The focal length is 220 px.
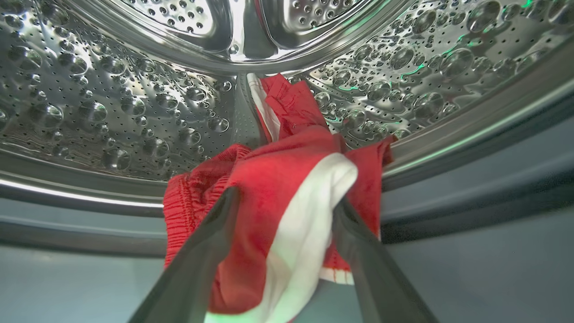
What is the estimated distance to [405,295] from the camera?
5.5cm

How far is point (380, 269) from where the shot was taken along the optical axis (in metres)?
0.06

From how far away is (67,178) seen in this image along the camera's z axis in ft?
0.46

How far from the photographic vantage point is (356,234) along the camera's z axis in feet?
0.24

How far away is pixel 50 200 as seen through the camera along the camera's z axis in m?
0.13

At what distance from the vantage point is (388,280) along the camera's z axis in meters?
0.06

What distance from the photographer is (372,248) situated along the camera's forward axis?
0.218 ft

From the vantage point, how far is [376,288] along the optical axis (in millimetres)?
58
